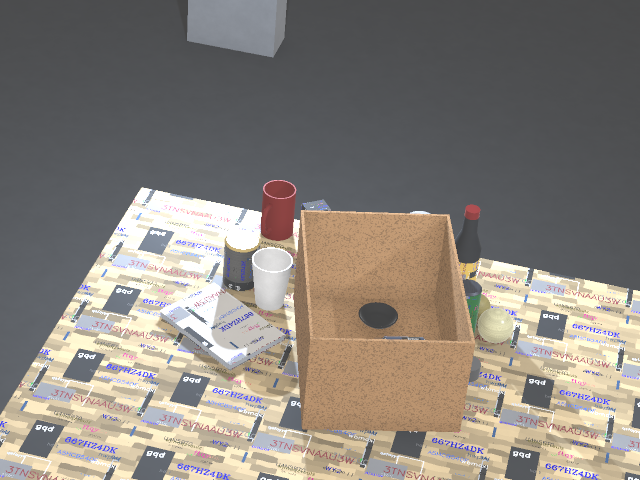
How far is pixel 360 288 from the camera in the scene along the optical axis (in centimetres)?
327.9

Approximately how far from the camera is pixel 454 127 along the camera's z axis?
5.246 metres

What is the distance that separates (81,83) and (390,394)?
8.747 feet

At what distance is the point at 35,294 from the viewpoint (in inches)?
172.40

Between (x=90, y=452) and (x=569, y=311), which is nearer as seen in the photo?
(x=90, y=452)

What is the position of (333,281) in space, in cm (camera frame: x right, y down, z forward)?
(2.8, 8.6, 326.4)

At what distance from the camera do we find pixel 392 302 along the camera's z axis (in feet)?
10.801

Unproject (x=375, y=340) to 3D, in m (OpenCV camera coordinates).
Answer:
(0.100, 0.181, 2.850)

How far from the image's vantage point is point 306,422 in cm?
295.9

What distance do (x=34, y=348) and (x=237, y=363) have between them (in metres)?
1.253

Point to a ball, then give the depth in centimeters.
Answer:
(495, 325), 316.8 centimeters

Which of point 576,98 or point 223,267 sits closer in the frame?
point 223,267

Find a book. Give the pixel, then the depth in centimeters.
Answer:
[222, 326], 317.0 centimeters

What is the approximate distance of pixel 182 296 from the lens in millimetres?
3261

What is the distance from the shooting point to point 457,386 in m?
2.925

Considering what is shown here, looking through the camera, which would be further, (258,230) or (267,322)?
(258,230)

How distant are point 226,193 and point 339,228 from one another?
5.551ft

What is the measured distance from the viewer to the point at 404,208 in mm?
4847

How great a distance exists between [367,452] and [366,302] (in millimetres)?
442
